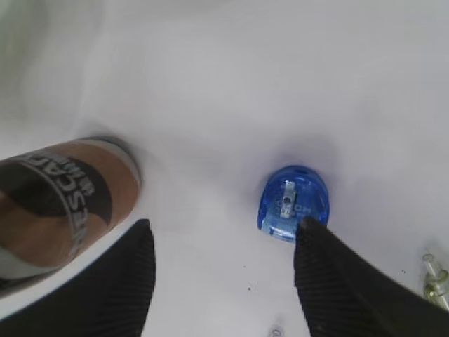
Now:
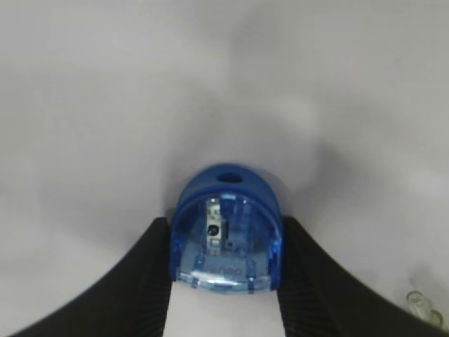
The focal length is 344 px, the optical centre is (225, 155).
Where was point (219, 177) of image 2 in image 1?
[294, 170]
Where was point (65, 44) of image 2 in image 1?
[211, 94]
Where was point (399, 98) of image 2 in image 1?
[401, 127]
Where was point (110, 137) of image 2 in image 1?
[229, 146]
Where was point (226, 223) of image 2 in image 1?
[296, 195]
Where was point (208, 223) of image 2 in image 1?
[284, 196]
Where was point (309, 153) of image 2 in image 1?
[347, 158]
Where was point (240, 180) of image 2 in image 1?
[307, 173]
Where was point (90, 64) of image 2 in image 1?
[224, 105]
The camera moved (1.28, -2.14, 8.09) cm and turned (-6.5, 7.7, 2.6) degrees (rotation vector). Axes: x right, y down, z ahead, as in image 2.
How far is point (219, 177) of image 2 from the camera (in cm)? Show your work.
Same point in image 1: (294, 170)
Lens distortion: small
Corrected for the turn = (294, 170) rotated by (6.5, -7.7, -2.6) degrees = (247, 129)
Disparity in y = 129 - 177 = -48 px
Pixels from centre = 129 - 155 = -26 px
Depth = (focal length × move down - pixels from centre × move ahead) / disparity = (344 × (-2.14) - (-26) × 8.09) / (-48) = (-736.16 - (-210.34)) / (-48) = -525.82 / (-48) = 11.0 cm
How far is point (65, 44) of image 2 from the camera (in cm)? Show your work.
Same point in image 1: (211, 94)
Lens distortion: small
Corrected for the turn = (211, 94) rotated by (6.5, -7.7, -2.6) degrees = (159, 53)
Disparity in x = 159 - 65 = 94 px
Pixels from centre = 159 - 225 = -66 px
Depth = (focal length × move right - pixels from centre × move ahead) / disparity = (344 × 1.28 - (-66) × 8.09) / 94 = (440.32 - (-533.94)) / 94 = 974.26 / 94 = 10.4 cm
